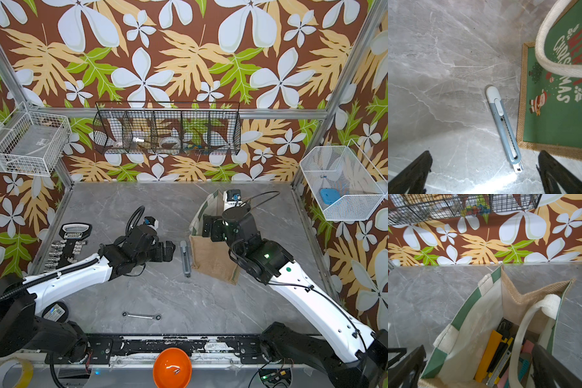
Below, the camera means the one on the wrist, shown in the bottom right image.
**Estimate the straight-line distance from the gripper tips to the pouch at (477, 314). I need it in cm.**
16.2

